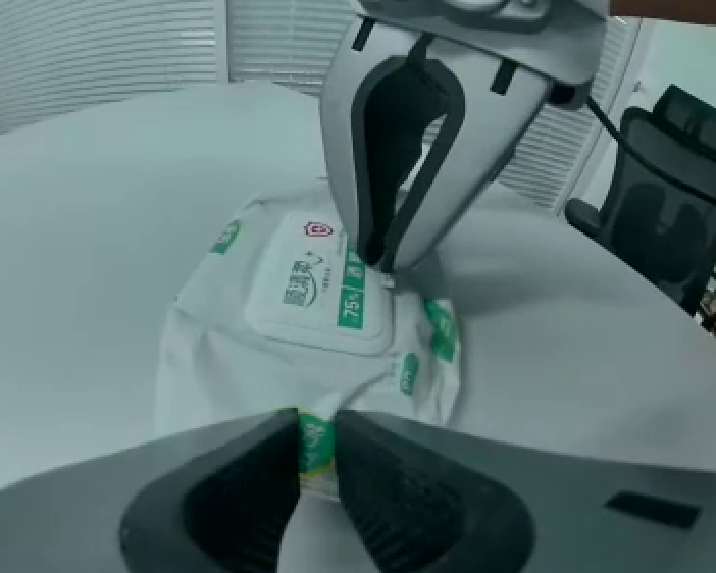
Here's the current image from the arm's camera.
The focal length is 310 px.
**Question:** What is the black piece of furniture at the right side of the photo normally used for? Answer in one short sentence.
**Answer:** It is normally used for sitting on.

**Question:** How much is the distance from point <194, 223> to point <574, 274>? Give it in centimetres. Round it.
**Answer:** 32

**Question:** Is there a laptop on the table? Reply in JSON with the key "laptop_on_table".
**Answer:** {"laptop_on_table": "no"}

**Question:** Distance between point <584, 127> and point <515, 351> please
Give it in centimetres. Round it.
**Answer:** 91

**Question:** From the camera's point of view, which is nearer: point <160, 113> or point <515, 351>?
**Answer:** point <515, 351>

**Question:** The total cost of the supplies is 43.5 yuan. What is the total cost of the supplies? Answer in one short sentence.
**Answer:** The supplies cost 43.5 yuan in total.

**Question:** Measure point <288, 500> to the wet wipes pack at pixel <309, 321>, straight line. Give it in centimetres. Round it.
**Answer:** 7

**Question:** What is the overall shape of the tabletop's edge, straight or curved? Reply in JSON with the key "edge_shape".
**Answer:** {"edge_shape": "curved"}

